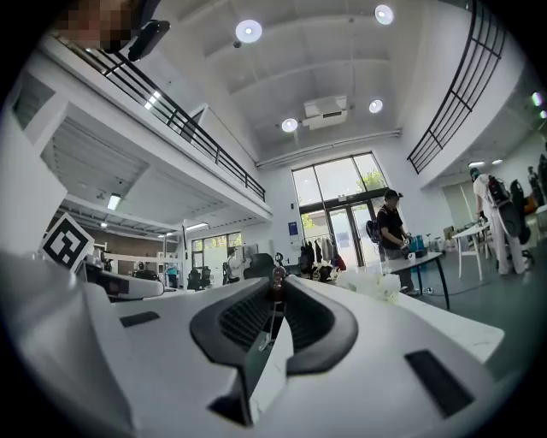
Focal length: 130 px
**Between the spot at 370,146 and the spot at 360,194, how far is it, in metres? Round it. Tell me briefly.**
The distance is about 2.1 metres.

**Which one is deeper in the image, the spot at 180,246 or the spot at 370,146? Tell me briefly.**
My answer is the spot at 180,246.

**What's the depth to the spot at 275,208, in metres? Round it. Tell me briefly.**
4.8 metres.

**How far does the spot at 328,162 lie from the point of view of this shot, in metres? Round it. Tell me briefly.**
Approximately 4.9 metres.

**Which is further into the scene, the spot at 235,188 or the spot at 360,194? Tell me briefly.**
Probably the spot at 360,194.

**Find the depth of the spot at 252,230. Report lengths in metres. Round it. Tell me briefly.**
I'd estimate 4.9 metres.

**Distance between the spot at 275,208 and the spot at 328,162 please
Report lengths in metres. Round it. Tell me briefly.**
~2.9 metres

